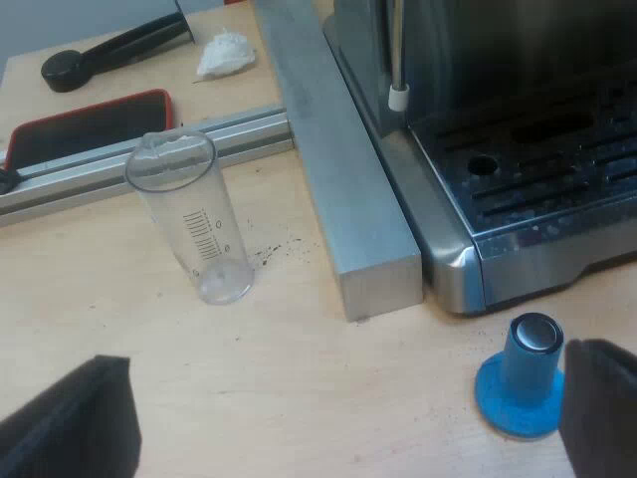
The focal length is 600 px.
Operator: Work out which of the aluminium rail near <85, 171> and the dark handle near <110, 49> is closer to the camera.
Robot: the aluminium rail
Operator: Work out which of the blue tamper near <523, 384> and the steel bar near <339, 169> is closer to the camera.
Robot: the blue tamper
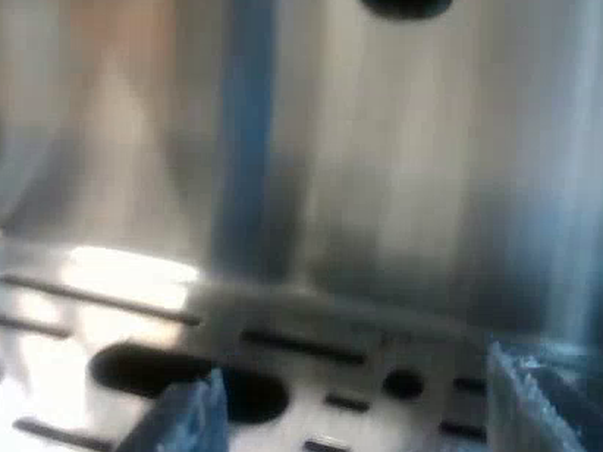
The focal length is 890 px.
Operator: Work out which of the drip tray near <79, 326> and the spot at pixel <451, 157> is closer to the camera.
Robot: the spot at pixel <451, 157>
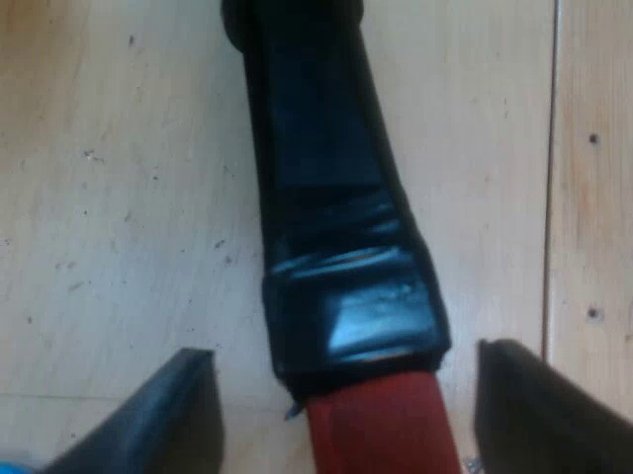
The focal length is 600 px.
Operator: Work out which of the spot at pixel <203, 412> and the spot at pixel <243, 240> is closer to the camera.
Robot: the spot at pixel <203, 412>
